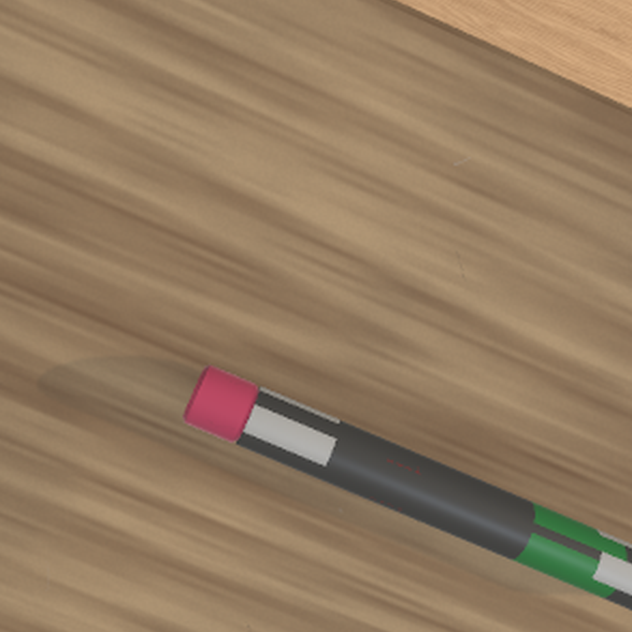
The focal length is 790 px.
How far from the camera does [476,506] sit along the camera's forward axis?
0.17 m

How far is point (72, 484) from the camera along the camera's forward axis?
182mm

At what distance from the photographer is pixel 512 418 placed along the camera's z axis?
0.18 m

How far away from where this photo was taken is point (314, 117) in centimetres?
16.8

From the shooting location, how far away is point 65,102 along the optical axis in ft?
0.55

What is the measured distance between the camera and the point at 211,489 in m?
0.18

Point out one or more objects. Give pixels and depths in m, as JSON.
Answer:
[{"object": "marker", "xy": [437, 495], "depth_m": 0.170}]

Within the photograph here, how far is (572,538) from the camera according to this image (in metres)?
0.17

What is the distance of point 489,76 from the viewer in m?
0.17
